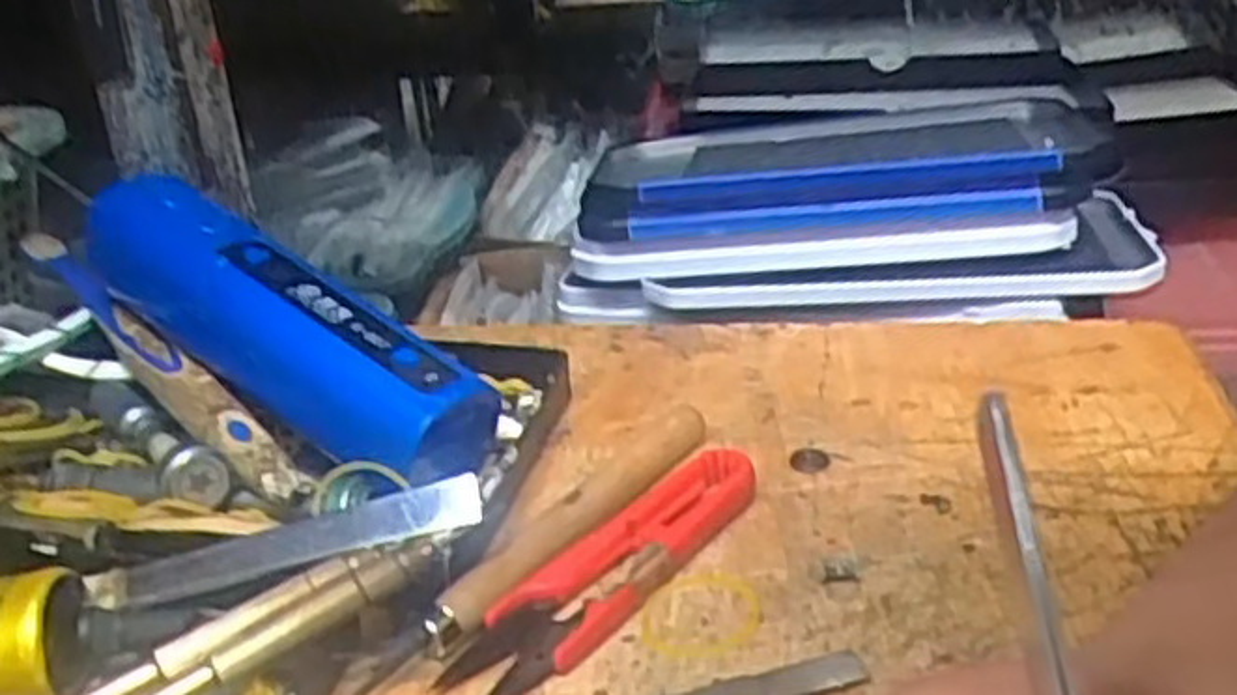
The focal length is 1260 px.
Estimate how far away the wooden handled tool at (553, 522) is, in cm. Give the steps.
Edges: (427, 637), (700, 414)
True span across the line of sight: about 8.8 cm
Span in the image = sqrt((700 - 427)^2 + (637 - 414)^2) = 353 px
Distance = focal length * true span / span in the image = 1260 * 8.8 / 353 = 31.4 cm
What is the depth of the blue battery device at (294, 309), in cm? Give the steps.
Edges: (88, 206), (479, 466)
True span across the line of sight: about 12.7 cm
Span in the image = sqrt((479 - 88)^2 + (466 - 206)^2) = 470 px
Distance = focal length * true span / span in the image = 1260 * 12.7 / 470 = 34.0 cm
